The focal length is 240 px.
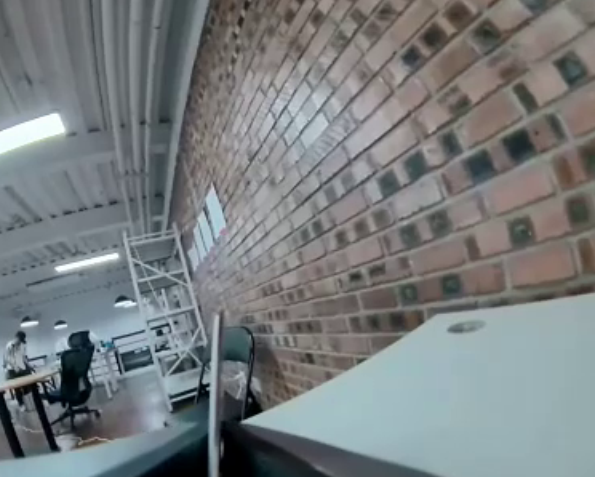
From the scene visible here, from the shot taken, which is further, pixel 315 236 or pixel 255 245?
pixel 255 245

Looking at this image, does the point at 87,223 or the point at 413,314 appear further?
the point at 87,223

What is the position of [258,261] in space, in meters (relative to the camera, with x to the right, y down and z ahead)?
(-0.177, 0.104, 1.112)

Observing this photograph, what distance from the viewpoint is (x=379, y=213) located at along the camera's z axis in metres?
0.594

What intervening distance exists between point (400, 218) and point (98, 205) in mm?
4019

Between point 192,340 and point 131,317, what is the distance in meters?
2.756

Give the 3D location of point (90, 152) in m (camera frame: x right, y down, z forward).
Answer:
(-1.922, -0.982, 1.826)

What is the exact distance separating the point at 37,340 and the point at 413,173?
235.24 inches

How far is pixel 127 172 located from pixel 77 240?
7.870ft

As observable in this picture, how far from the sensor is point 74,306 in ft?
10.784

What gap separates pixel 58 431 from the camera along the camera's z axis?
1.193 meters

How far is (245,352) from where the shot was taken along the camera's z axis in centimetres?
103.0

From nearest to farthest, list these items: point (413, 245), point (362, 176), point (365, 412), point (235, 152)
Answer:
1. point (365, 412)
2. point (413, 245)
3. point (362, 176)
4. point (235, 152)

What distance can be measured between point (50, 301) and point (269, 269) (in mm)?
5165

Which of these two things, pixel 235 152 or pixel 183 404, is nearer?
pixel 235 152

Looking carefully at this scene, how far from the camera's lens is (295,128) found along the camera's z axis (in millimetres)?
777

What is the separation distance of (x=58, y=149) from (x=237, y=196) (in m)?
2.123

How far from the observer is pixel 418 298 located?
0.531 meters

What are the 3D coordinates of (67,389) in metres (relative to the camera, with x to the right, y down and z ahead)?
(-2.365, 1.540, 1.443)

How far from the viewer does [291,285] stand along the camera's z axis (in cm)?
91.8

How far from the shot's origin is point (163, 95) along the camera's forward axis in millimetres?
1990

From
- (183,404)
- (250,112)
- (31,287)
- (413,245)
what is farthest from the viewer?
(31,287)

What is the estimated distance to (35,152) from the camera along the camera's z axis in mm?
1481
